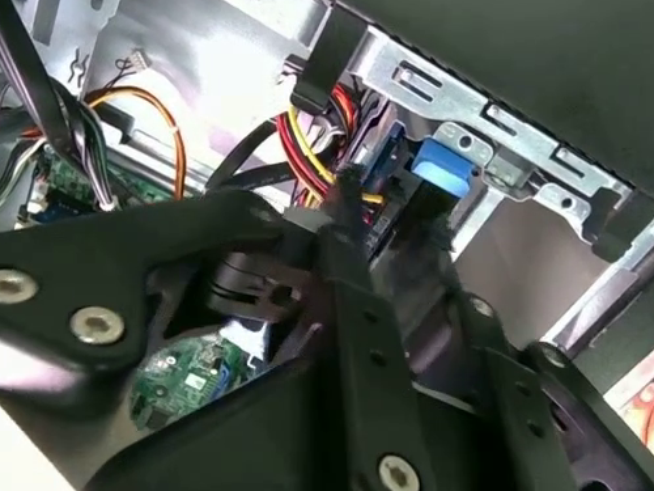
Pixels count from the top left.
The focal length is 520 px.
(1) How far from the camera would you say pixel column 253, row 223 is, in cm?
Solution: Looks like 10.6 cm.
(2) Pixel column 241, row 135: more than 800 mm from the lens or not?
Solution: no
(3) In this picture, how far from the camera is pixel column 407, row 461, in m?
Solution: Depth: 0.065 m.
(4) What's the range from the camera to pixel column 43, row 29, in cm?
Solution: Estimated at 23.5 cm.
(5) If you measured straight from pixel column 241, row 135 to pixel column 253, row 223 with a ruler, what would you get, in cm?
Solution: It comes to 21.6 cm.
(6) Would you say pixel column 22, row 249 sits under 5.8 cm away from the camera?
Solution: no
